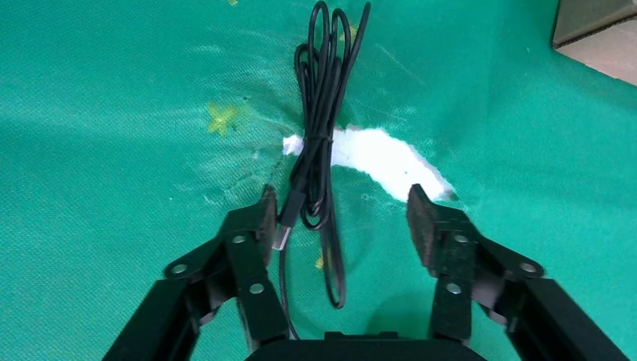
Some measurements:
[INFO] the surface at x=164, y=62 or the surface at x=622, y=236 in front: The surface at x=164, y=62.
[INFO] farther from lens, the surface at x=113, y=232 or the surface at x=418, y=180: The surface at x=418, y=180.
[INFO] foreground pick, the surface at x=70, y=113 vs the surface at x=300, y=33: The surface at x=70, y=113.
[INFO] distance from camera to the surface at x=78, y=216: 15.7 cm.
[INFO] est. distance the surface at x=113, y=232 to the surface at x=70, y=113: 6.0 cm.
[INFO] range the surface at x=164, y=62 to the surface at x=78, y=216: 8.7 cm.
